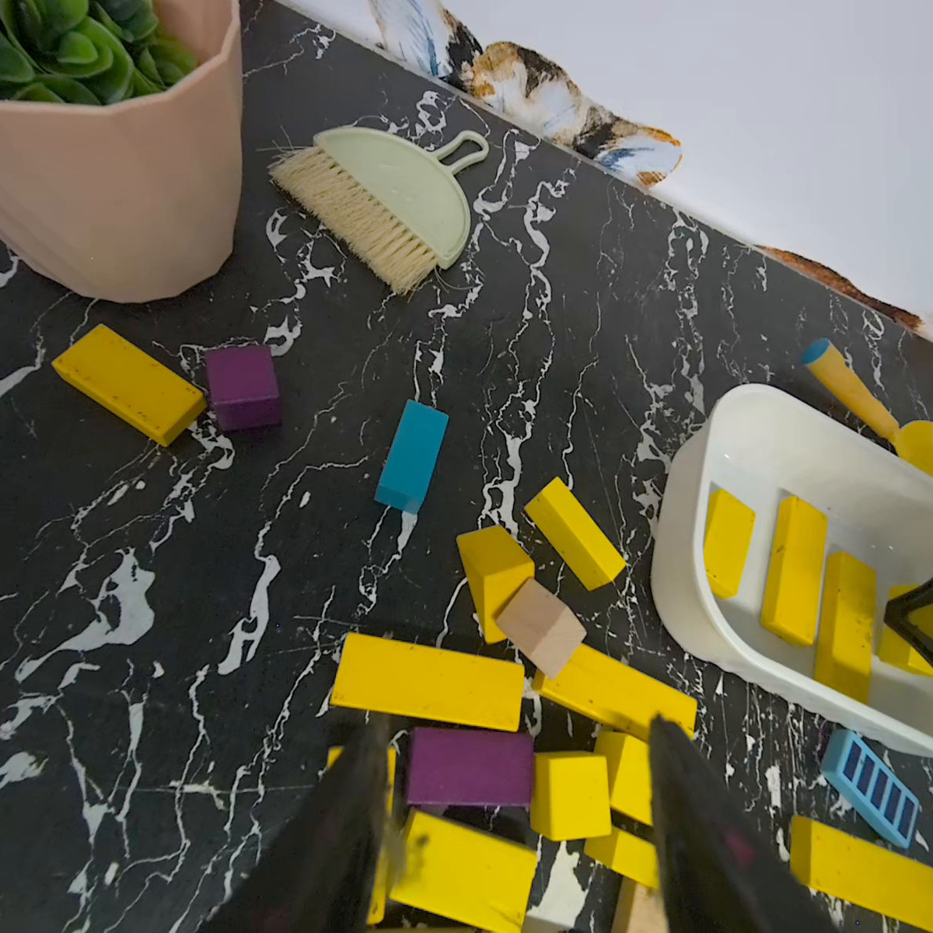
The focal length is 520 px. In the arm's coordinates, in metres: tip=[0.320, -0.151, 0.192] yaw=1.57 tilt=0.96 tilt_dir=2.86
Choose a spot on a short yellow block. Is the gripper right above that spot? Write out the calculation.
Short yellow block: pixel (400, 678)
Where the gripper would land: (382, 728)
Offset right in the image: about 0.004 m
Offset up in the image: about 0.021 m
Image right, in the arm's axes = (cos(yaw), sin(yaw)) = (cos(1.57), sin(1.57)) = (0.001, 1.000)
Image up, in the arm's axes = (-sin(yaw), cos(yaw)) = (-1.000, 0.001)
Move = offset right * image right + offset up * image up = 0.004 * (0.001, 1.000) + 0.021 * (-1.000, 0.001) = (-0.021, 0.004) m
Goal = tip + move = (0.320, -0.151) + (-0.021, 0.004) = (0.299, -0.147) m
Distance to move = sqrt((-0.021)^2 + 0.004^2) = 0.021 m
Lined up (within 0.02 m)? 0.021 >= 0.02, so no
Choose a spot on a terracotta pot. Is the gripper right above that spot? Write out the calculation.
Terracotta pot: pixel (105, 189)
Where the gripper would land: (382, 728)
Offset right in the image: about -0.137 m
Offset up in the image: about 0.181 m
Image right, in the arm's axes = (cos(yaw), sin(yaw)) = (cos(1.57), sin(1.57)) = (0.001, 1.000)
Image up, in the arm's axes = (-sin(yaw), cos(yaw)) = (-1.000, 0.001)
Move = offset right * image right + offset up * image up = -0.137 * (0.001, 1.000) + 0.181 * (-1.000, 0.001) = (-0.181, -0.137) m
Goal = tip + move = (0.320, -0.151) + (-0.181, -0.137) = (0.139, -0.288) m
Distance to move = sqrt((-0.181)^2 + (-0.137)^2) = 0.227 m
Lined up (within 0.02 m)? 0.227 >= 0.02, so no
